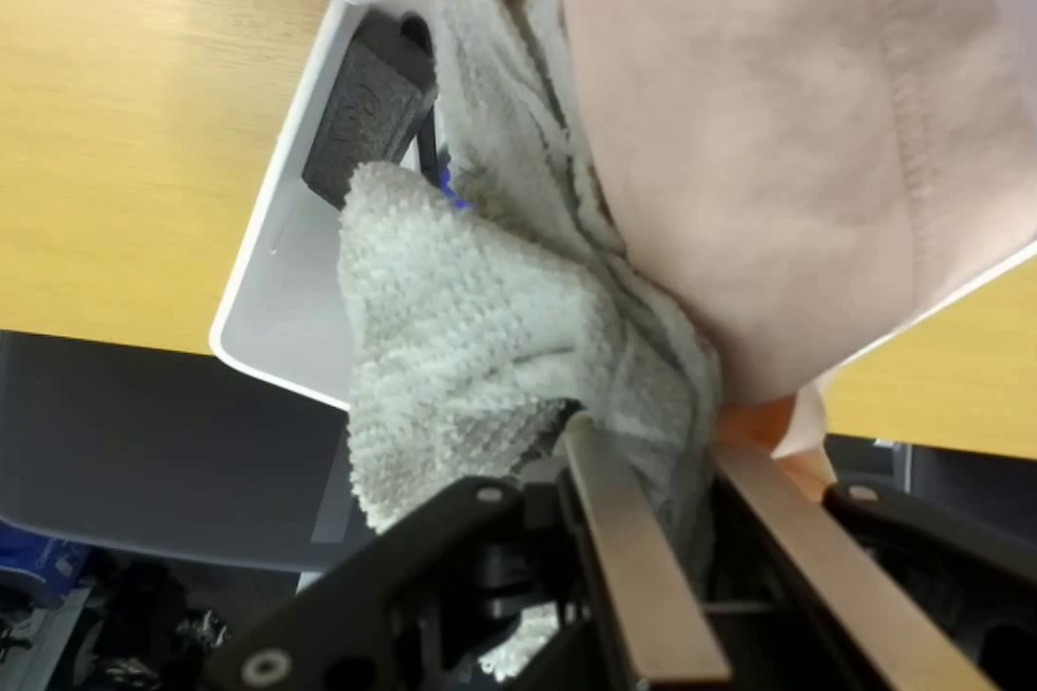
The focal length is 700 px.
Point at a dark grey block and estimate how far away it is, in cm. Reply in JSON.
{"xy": [367, 110], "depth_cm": 41.3}
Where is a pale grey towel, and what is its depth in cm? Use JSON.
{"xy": [468, 317], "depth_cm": 14.3}
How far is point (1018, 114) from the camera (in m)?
0.116
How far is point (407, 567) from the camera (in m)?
0.098
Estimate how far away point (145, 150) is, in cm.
51.6
